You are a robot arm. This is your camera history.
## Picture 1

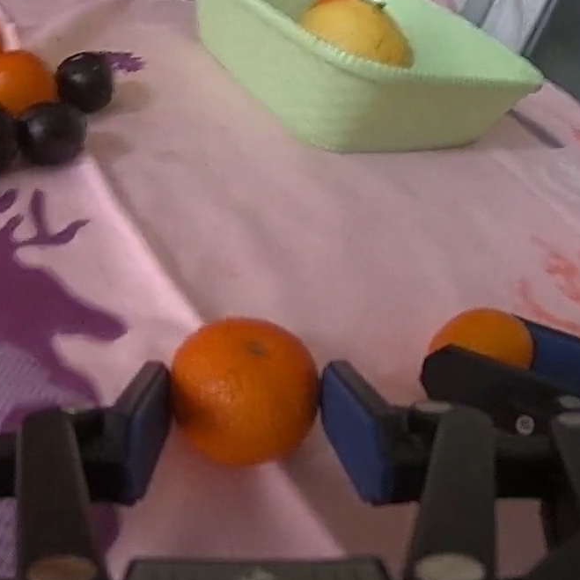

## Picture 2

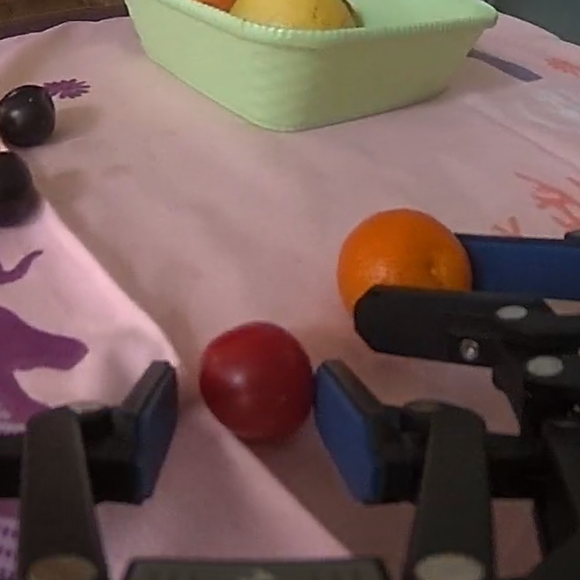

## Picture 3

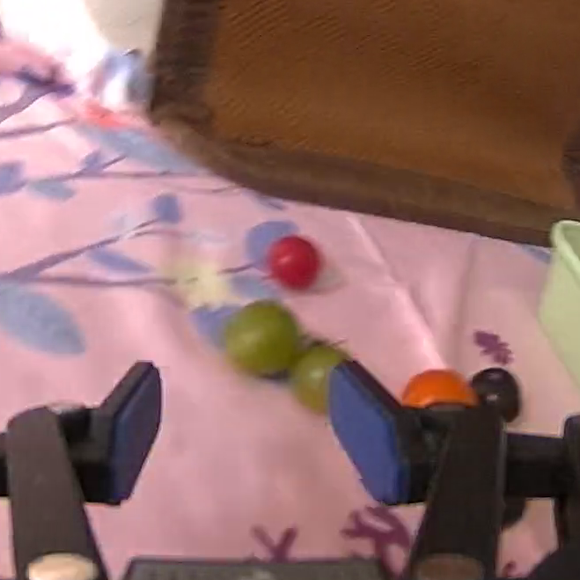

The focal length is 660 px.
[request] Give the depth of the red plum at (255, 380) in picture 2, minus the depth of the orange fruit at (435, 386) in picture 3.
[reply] -108 millimetres.
